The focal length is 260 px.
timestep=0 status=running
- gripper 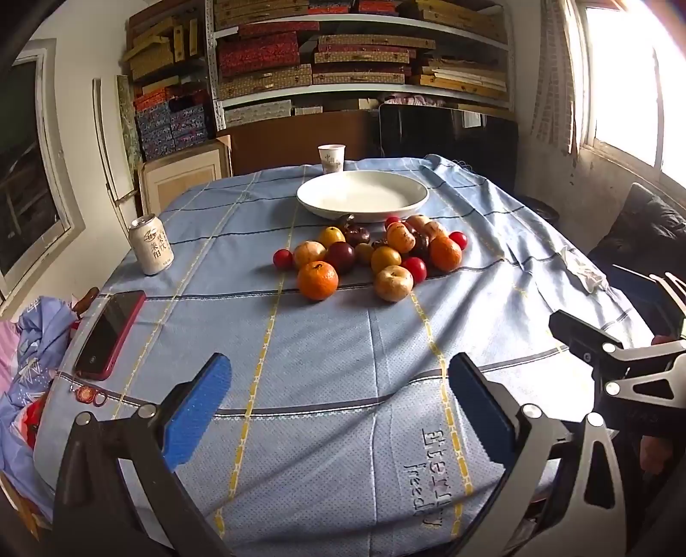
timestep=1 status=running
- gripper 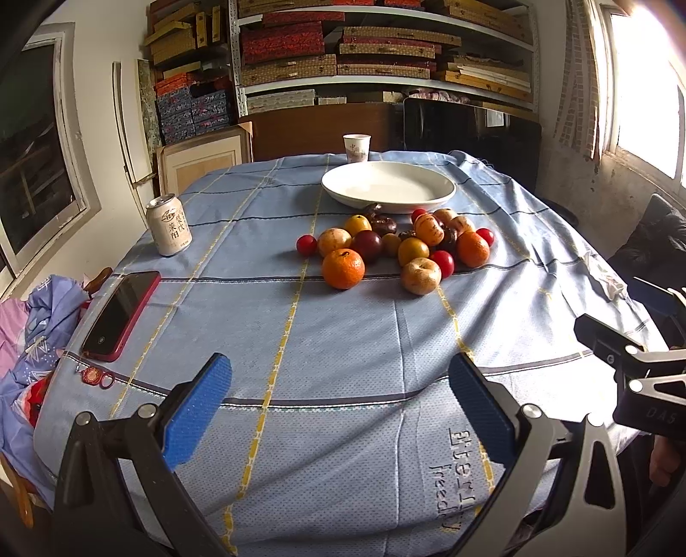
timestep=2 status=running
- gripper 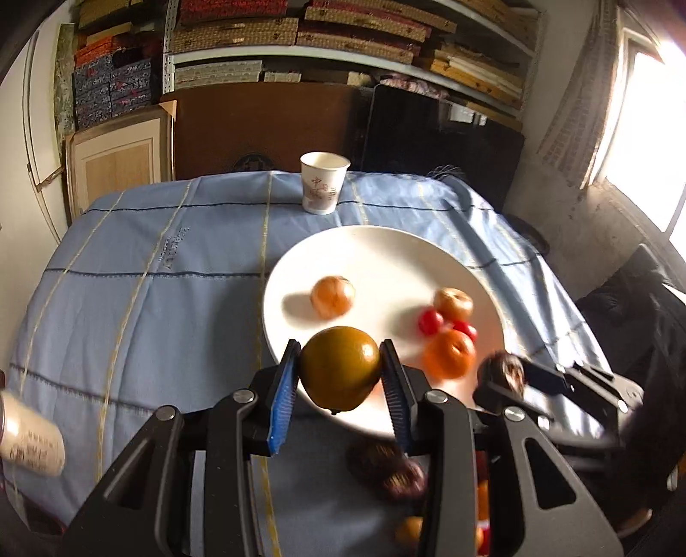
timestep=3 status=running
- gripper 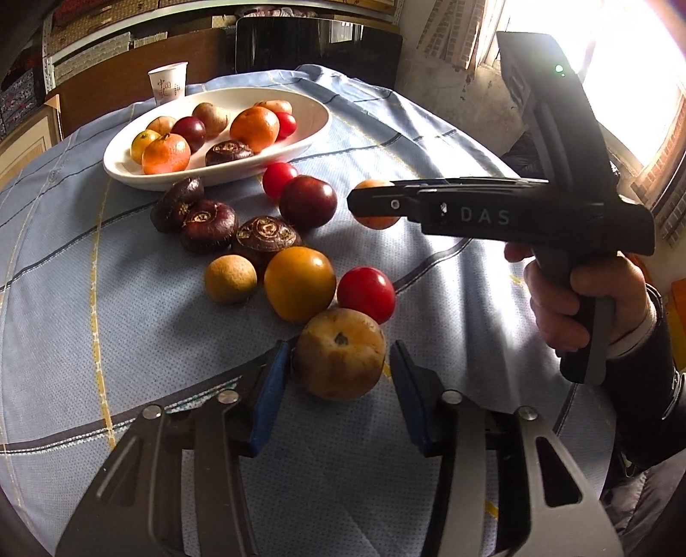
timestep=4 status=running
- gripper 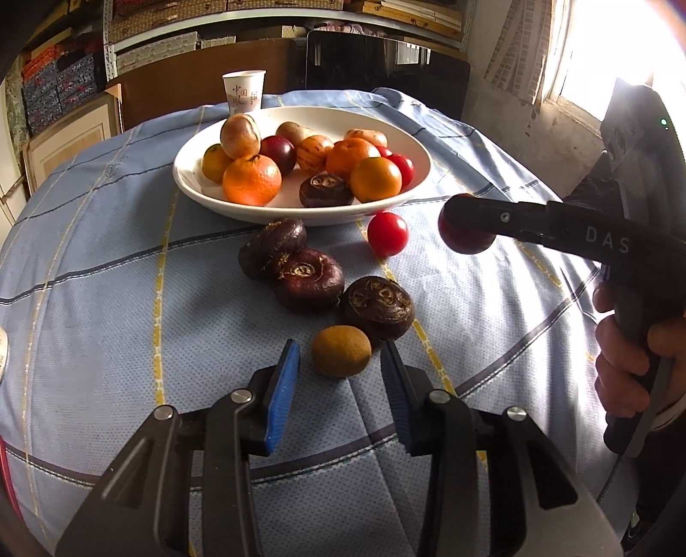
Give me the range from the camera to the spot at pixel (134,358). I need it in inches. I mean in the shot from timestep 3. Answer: 4.4in.
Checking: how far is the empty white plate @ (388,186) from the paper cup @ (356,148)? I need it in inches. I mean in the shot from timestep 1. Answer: 7.6in.
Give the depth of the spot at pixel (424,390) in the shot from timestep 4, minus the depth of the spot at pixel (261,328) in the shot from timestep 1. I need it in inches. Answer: -6.5in.
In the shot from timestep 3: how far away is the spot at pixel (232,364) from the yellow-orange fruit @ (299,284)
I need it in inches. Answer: 2.2in.
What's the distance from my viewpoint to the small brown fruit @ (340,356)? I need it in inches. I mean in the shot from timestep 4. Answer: 4.6in.
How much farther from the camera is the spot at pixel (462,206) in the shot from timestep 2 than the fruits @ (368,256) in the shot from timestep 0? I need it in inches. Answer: 6.8in.
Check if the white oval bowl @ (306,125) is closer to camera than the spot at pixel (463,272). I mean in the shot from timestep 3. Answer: No.
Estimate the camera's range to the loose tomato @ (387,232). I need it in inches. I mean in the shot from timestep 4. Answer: 6.8in.
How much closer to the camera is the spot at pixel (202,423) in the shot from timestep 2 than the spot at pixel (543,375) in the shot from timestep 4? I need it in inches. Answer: 2.5in.
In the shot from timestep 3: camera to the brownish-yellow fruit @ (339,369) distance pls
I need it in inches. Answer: 4.1in.
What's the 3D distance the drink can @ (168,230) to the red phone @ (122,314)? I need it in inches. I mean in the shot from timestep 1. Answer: 5.9in.
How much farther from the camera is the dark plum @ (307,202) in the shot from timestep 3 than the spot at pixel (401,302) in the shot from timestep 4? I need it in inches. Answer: 0.9in.
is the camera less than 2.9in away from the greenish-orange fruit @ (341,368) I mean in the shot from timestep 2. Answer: No.
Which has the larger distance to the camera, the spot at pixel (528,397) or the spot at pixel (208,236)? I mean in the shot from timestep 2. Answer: The spot at pixel (208,236).
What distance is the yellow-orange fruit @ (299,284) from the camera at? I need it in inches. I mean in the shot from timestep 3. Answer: 4.8in.
